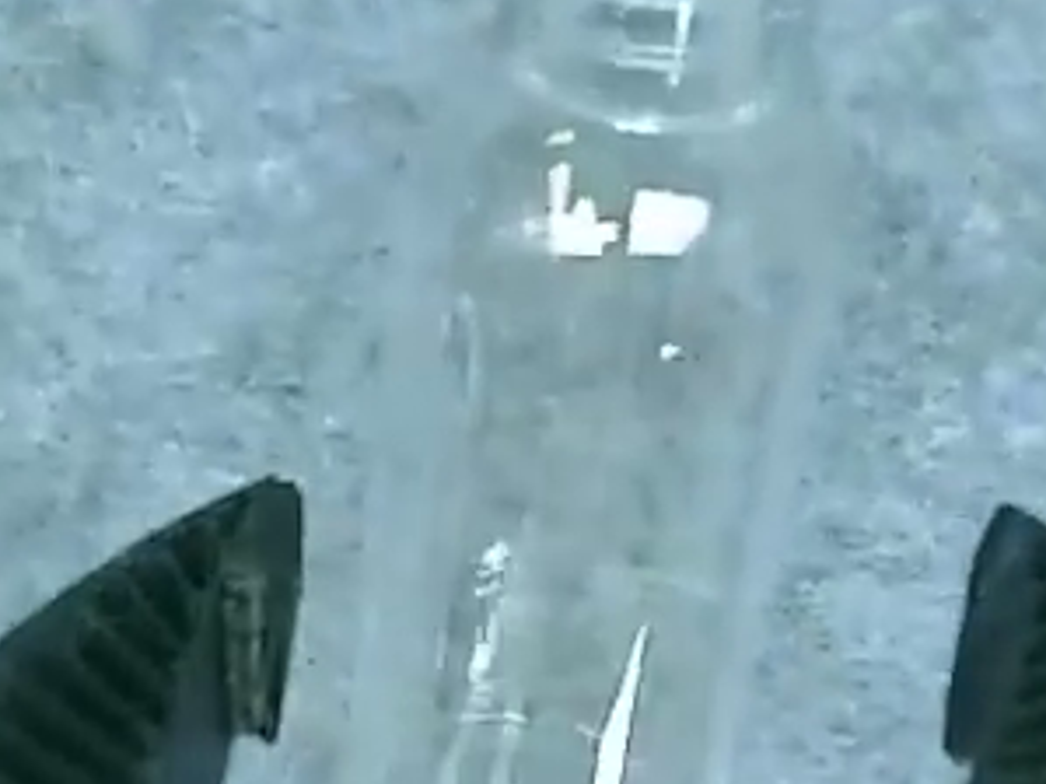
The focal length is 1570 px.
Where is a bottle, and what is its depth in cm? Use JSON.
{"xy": [606, 341], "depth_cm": 17.2}
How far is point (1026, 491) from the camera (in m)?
0.178
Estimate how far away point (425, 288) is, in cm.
17.1
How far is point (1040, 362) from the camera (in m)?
0.171
